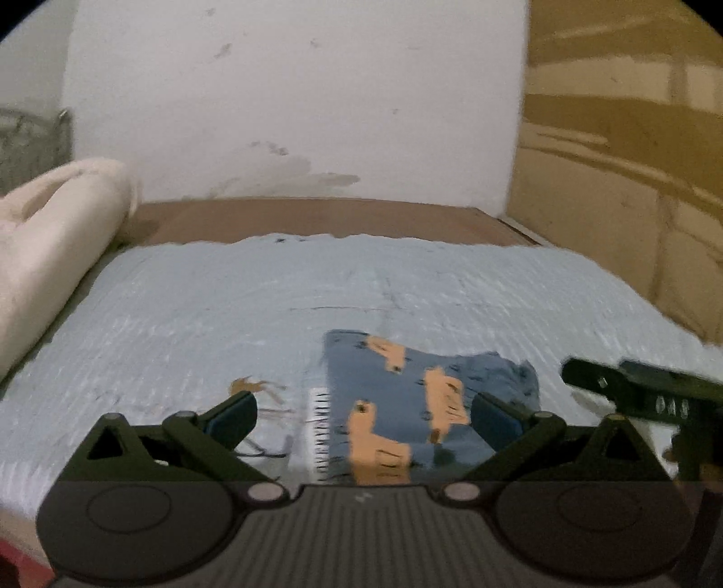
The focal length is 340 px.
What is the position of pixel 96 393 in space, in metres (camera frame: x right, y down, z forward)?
(-0.297, 0.089, 0.274)

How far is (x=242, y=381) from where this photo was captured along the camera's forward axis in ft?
1.047

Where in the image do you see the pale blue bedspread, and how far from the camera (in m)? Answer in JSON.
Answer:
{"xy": [225, 307], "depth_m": 0.456}

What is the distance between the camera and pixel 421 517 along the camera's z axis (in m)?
0.052

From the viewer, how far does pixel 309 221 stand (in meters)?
1.060

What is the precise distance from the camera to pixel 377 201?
1.408 meters

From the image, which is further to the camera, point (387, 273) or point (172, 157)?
point (172, 157)

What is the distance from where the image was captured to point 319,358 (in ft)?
1.211

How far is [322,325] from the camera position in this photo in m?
0.434

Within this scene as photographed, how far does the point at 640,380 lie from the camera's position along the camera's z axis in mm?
137

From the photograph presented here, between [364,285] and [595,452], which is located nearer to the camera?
[595,452]

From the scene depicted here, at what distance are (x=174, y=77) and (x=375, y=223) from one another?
1.172 meters

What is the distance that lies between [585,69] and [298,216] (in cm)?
123.7

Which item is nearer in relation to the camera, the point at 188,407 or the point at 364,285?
the point at 188,407

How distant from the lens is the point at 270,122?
1237mm

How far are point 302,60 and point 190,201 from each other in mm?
788

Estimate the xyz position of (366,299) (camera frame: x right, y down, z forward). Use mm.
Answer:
(3, -21, 504)

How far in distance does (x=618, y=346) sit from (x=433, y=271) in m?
0.354

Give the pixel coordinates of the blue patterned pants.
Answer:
(406, 407)
